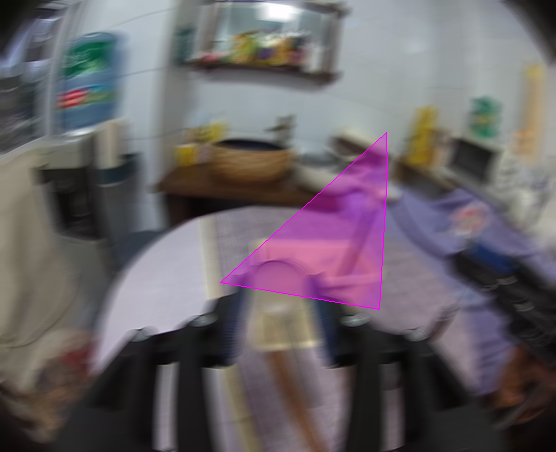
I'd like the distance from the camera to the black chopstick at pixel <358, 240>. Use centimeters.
roughly 27.5 centimeters
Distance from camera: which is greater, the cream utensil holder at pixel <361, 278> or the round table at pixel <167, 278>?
the round table
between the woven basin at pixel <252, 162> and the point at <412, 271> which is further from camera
the woven basin at pixel <252, 162>
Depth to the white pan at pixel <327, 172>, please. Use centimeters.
roughly 79.5 centimeters
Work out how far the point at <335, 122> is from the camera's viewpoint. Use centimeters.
roughly 110.4 centimeters
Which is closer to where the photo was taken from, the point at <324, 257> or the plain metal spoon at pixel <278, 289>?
the plain metal spoon at pixel <278, 289>
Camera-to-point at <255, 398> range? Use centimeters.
roughly 20.9 centimeters
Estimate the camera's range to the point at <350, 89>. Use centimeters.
roughly 100.0 centimeters
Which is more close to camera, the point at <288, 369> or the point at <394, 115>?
the point at <288, 369>
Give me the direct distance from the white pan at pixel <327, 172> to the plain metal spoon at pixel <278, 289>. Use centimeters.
roughly 74.6 centimeters
